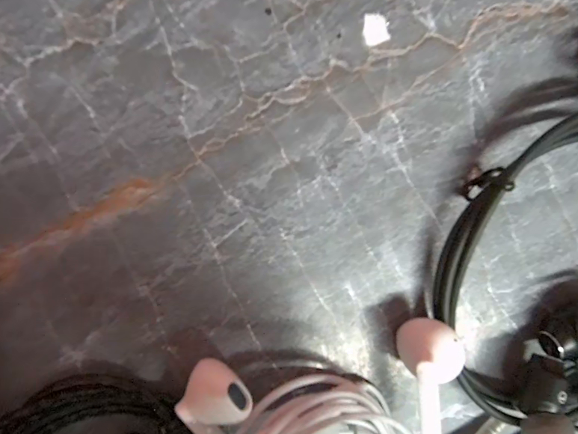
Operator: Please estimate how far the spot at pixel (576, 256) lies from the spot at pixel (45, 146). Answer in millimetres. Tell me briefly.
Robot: That's roughly 139 mm.
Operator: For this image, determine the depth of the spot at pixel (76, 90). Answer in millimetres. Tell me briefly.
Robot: Maybe 108 mm.
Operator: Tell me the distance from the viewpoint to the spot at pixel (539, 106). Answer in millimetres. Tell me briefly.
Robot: Close to 135 mm.
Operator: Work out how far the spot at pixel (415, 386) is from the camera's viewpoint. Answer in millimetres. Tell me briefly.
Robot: Somewhere near 135 mm.
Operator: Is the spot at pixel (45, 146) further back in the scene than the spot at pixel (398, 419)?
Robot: no
